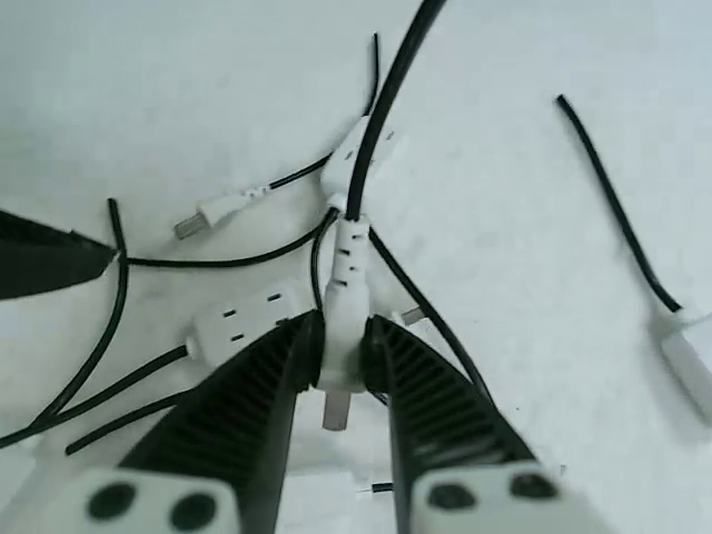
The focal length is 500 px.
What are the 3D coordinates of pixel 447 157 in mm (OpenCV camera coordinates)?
(44, -61, 277)

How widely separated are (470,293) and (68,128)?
239mm

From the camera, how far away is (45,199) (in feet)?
0.87

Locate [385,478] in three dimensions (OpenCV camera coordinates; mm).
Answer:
(8, 92, 219)

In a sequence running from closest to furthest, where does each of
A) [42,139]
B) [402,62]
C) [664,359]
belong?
1. [402,62]
2. [664,359]
3. [42,139]

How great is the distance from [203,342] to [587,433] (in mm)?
182

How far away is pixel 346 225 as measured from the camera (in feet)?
0.43

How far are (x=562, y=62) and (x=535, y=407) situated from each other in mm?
203

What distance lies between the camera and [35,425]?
21.8cm

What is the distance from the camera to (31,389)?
23.1cm

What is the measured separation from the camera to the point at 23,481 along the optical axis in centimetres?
21.1

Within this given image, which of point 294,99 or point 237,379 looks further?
point 294,99

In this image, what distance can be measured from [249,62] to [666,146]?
244 millimetres

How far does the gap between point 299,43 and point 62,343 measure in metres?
0.21

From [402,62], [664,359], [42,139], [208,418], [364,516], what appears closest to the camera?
[208,418]

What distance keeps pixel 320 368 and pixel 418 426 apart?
48 mm

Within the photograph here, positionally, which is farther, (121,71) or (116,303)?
(121,71)

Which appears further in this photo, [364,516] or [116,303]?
[116,303]

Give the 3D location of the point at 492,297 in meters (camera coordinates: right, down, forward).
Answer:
(0.062, 0.015, 0.249)

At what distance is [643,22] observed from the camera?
312 millimetres

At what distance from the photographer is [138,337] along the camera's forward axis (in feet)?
0.79

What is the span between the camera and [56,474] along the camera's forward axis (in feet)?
0.72

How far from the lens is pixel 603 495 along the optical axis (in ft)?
0.71
